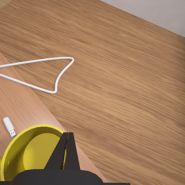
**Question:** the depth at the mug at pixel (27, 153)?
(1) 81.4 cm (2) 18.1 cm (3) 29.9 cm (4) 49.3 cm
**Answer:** 2

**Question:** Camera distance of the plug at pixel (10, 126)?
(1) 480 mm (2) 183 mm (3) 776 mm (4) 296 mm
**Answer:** 2

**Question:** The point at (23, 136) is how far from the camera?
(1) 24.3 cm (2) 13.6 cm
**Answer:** 2

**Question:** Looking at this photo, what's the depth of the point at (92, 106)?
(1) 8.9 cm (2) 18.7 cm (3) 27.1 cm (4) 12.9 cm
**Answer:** 3

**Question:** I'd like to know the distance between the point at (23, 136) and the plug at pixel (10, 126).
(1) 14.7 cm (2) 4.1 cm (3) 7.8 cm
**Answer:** 3

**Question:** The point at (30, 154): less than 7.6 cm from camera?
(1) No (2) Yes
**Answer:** 1

